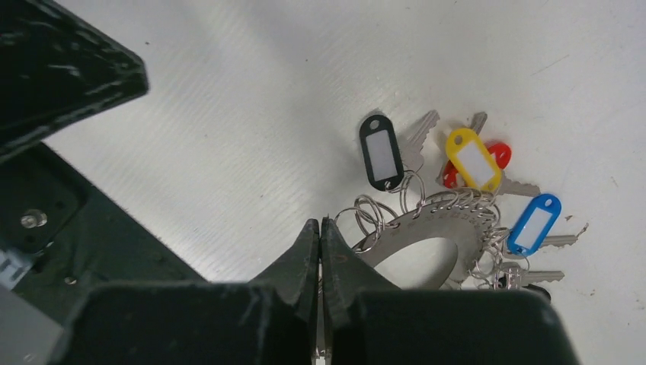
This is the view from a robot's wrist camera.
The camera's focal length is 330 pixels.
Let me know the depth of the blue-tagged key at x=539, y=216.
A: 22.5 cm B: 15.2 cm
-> A
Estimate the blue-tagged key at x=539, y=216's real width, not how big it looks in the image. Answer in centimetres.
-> 2.2 cm
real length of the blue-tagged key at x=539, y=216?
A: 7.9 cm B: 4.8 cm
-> B
